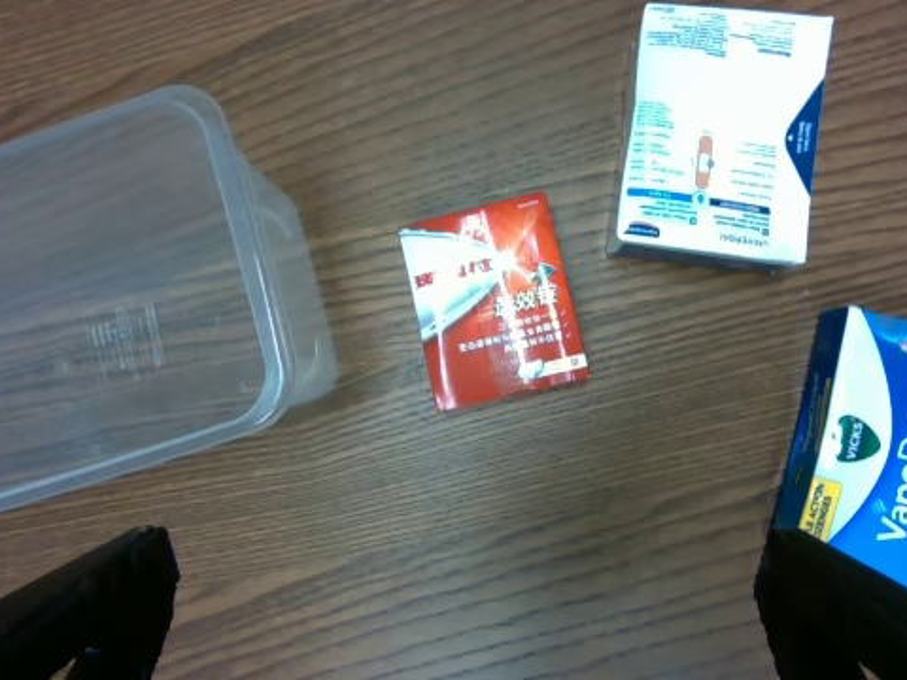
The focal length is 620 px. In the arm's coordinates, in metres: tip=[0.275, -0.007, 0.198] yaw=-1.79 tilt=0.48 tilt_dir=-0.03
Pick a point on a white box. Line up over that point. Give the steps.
White box: at (722, 136)
Where the gripper would land: (500, 427)
Gap right in the image ≈ 0.096 m
Gap up in the image ≈ 0.129 m
Image right, in the arm's axes = (cos(yaw), sin(yaw)) = (cos(-1.79), sin(-1.79)) = (-0.217, -0.976)
Image up, in the arm's axes = (-sin(yaw), cos(yaw)) = (0.976, -0.217)
Move = gap right × image right + gap up × image up = 0.096 × (-0.217, -0.976) + 0.129 × (0.976, -0.217) = (0.105, -0.122) m
New position = tip + move = (0.275, -0.007) + (0.105, -0.122) = (0.380, -0.129) m
Length of the move = √(0.105² + (-0.122)²) = 0.161 m
Already lined up (within 0.02 m)? 0.161 ≥ 0.02, so no
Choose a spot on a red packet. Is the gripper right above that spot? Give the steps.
Red packet: at (496, 305)
Where the gripper would land: (500, 427)
Gap right in the image ≈ -0.001 m
Gap up in the image ≈ 0.057 m
Image right, in the arm's axes = (cos(yaw), sin(yaw)) = (cos(-1.79), sin(-1.79)) = (-0.217, -0.976)
Image up, in the arm's axes = (-sin(yaw), cos(yaw)) = (0.976, -0.217)
Move = gap right × image right + gap up × image up = -0.001 × (-0.217, -0.976) + 0.057 × (0.976, -0.217) = (0.056, -0.011) m
New position = tip + move = (0.275, -0.007) + (0.056, -0.011) = (0.331, -0.018) m
Length of the move = √(0.056² + (-0.011)²) = 0.057 m
Lined up (within 0.02 m)? 0.057 ≥ 0.02, so no
